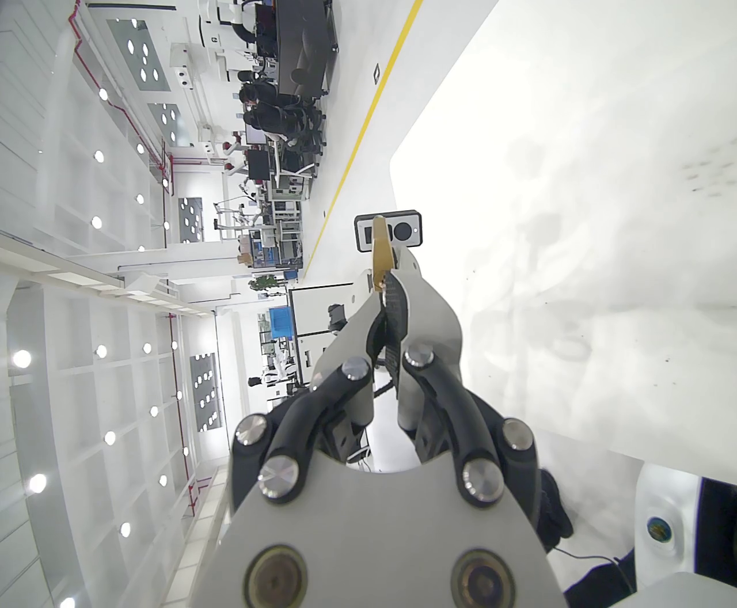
Of the key @ (x=379, y=247) and the spot at (x=136, y=520), the one farther from the camera is the spot at (x=136, y=520).
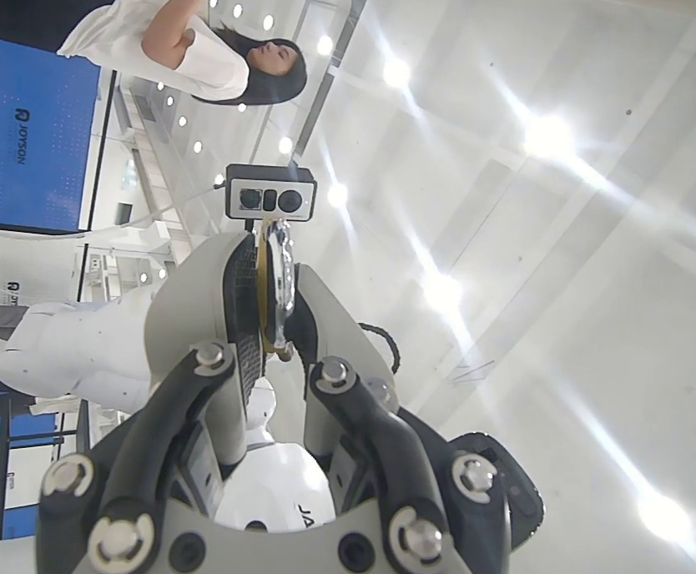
Of the lock @ (x=263, y=286) and the spot at (x=444, y=484), the one farther from the camera is the lock @ (x=263, y=286).
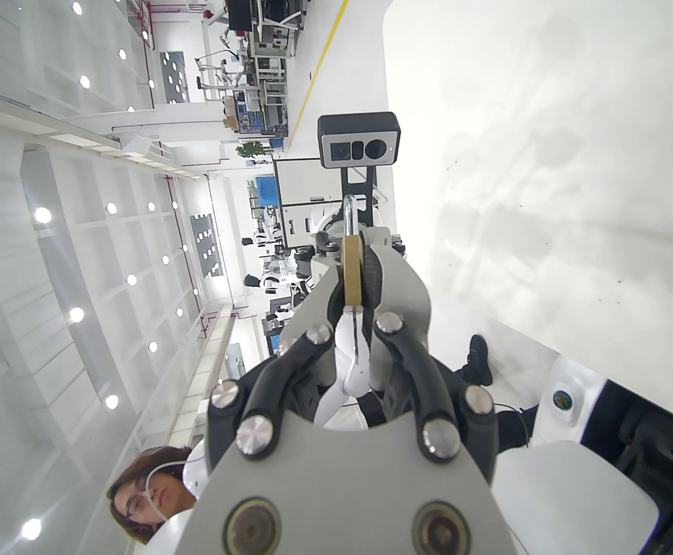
Of the spot at (x=255, y=146) and the spot at (x=286, y=16), the one farther from the camera is the spot at (x=255, y=146).
